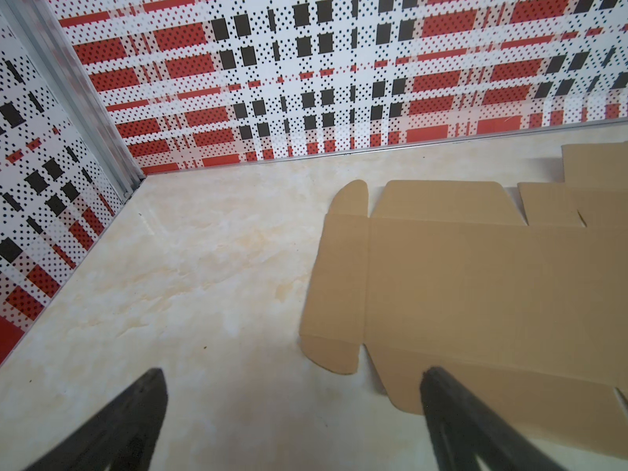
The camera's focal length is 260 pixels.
please estimate depth for the blank at (483,293)
(Unit: inches) Just the number. 9.1
What distance is the spot at pixel (161,66) from the camera at in inches? Just the number. 14.4
Looking at this photo, is the spot at pixel (133,379) farther from the camera than the spot at pixel (233,138)? Yes or no? no
